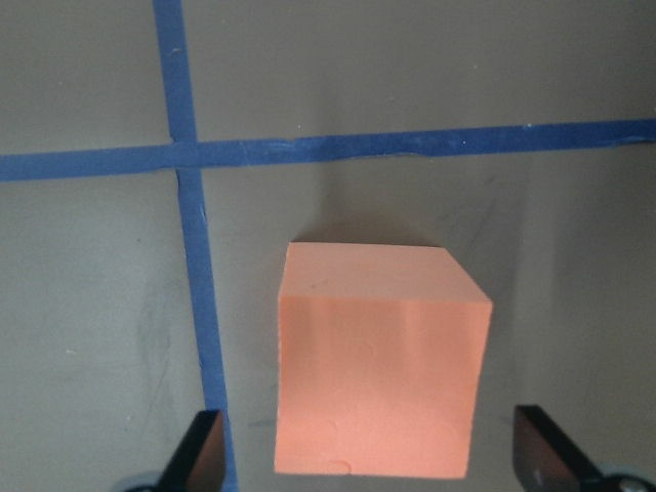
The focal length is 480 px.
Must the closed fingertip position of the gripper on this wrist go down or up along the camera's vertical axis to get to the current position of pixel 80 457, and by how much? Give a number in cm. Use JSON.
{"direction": "down", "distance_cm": 3.9}

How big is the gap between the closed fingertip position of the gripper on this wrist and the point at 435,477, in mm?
28

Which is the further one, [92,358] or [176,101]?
[92,358]

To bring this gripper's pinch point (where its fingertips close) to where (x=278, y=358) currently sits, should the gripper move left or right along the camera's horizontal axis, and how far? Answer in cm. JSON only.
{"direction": "left", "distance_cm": 3.4}

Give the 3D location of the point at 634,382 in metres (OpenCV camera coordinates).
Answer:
(0.133, 0.059, 0.207)

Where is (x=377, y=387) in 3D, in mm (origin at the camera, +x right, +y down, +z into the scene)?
(14, 41, 140)

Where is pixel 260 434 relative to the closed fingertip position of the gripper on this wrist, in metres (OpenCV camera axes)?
(-0.043, 0.026, 0.054)

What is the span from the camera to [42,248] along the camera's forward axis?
19.1 centimetres

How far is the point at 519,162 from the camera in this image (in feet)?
0.60

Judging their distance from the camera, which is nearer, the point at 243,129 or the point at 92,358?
the point at 243,129

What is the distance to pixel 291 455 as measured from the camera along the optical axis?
147 millimetres

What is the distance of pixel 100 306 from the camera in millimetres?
198

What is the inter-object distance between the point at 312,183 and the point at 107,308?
0.10 m

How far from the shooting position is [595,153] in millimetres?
181

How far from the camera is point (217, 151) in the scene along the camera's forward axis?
0.18 metres

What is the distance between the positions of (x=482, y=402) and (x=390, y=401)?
8.7cm

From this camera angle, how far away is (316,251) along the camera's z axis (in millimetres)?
177

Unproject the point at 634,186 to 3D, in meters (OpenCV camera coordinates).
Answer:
(0.119, -0.024, 0.184)

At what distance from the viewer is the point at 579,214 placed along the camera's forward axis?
0.19 meters

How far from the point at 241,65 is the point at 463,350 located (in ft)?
0.41

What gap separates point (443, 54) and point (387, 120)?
0.03m

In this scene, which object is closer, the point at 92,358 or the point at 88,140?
the point at 88,140

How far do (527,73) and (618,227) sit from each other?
0.235ft

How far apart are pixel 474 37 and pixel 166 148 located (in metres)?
0.12

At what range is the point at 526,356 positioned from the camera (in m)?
0.20
